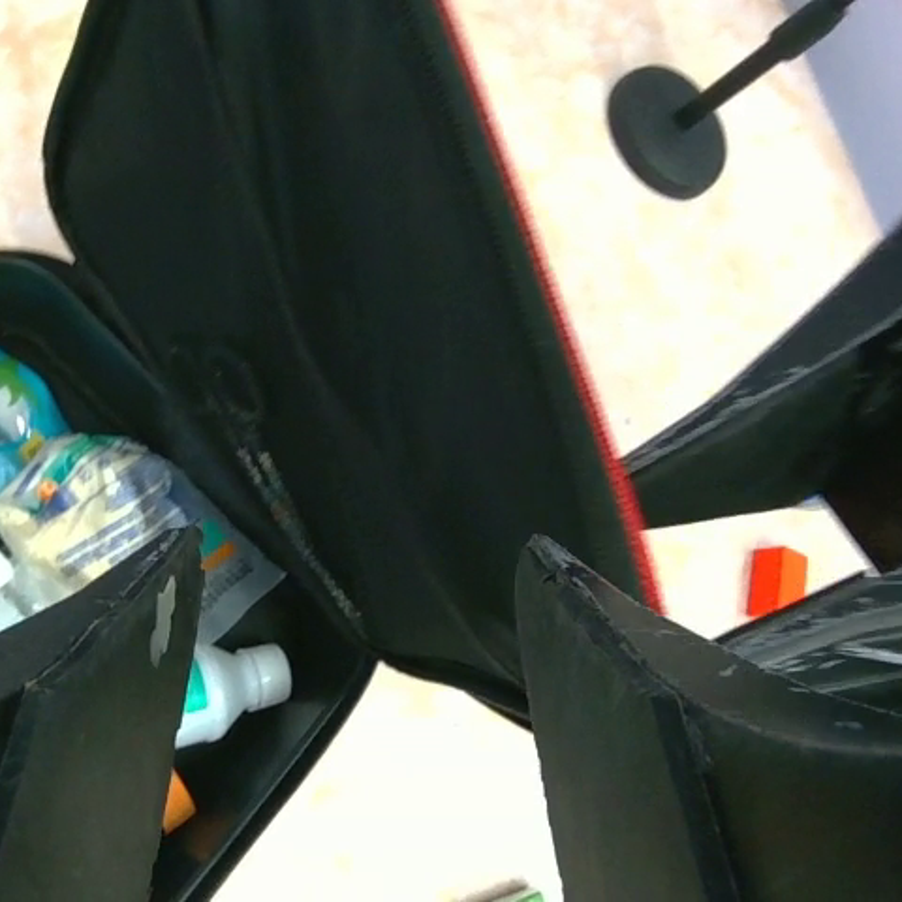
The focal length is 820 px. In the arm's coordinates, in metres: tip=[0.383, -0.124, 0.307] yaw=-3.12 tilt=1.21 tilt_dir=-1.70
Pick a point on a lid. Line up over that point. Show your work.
Lid: at (280, 183)
Spot straight below the gripper: (136, 652)
Offset right in the image ≈ -0.006 m, after correcting for the viewing angle (in raw pixels, the point is right of the landing spot)
Offset up in the image ≈ 0.105 m
Image right, in the arm's axes = (cos(yaw), sin(yaw)) = (cos(-3.12), sin(-3.12)) = (-1.000, -0.022)
Image up, in the arm's axes = (-sin(yaw), cos(yaw)) = (0.022, -1.000)
Move = offset right × image right + offset up × image up = -0.006 × (-1.000, -0.022) + 0.105 × (0.022, -1.000) = (0.008, -0.105) m
New position = tip + move = (0.383, -0.124) + (0.008, -0.105) = (0.391, -0.229) m
Length of the move = √(0.008² + (-0.105)²) = 0.105 m
Lined up before the move (within 0.02 m)? 0.105 ≥ 0.02, so no
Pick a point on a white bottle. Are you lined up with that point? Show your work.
White bottle: at (241, 681)
Spot straight below the gripper: (136, 652)
Offset right in the image ≈ 0.043 m
Offset up in the image ≈ -0.014 m
Image right, in the arm's axes = (cos(yaw), sin(yaw)) = (cos(-3.12), sin(-3.12)) = (-1.000, -0.022)
Image up, in the arm's axes = (-sin(yaw), cos(yaw)) = (0.022, -1.000)
Move = offset right × image right + offset up × image up = 0.043 × (-1.000, -0.022) + (-0.014) × (0.022, -1.000) = (-0.043, 0.013) m
New position = tip + move = (0.383, -0.124) + (-0.043, 0.013) = (0.340, -0.111) m
Length of the move = √((-0.043)² + 0.013²) = 0.045 m
Lined up (within 0.02 m)? 0.045 ≥ 0.02, so no
